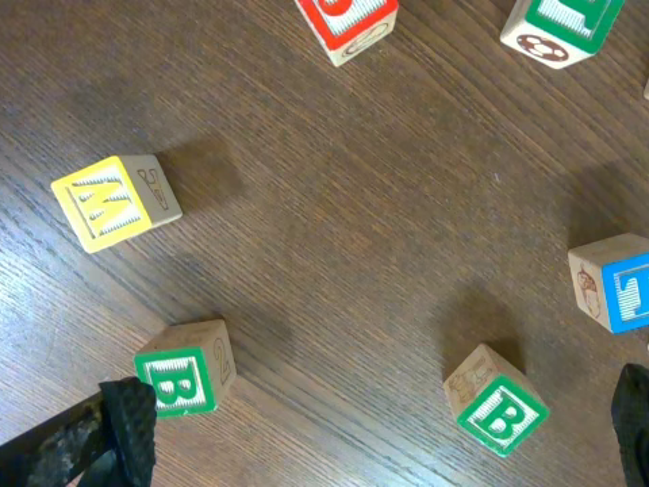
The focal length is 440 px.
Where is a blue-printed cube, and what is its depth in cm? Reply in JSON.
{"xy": [623, 268], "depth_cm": 17.4}
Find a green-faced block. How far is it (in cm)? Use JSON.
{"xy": [500, 411], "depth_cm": 18.7}
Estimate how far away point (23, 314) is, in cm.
21.0
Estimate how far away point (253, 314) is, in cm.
21.0
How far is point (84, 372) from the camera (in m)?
0.22
